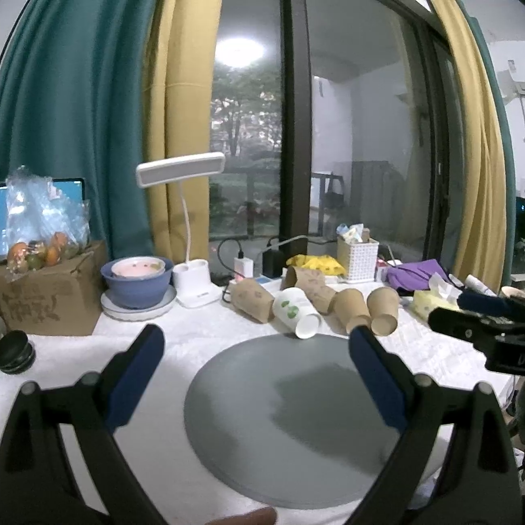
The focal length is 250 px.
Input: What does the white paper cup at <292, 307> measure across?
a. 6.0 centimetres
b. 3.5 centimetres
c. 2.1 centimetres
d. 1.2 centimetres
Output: a
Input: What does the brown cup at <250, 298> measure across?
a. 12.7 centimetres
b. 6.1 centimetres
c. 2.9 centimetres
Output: b
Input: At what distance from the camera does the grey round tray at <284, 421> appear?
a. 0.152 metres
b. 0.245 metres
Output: b
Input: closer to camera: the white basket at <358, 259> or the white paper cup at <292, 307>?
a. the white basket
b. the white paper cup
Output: b
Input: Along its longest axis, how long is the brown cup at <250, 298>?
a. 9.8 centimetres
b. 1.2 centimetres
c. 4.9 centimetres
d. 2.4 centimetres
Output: a
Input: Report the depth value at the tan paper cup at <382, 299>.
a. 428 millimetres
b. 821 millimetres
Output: a
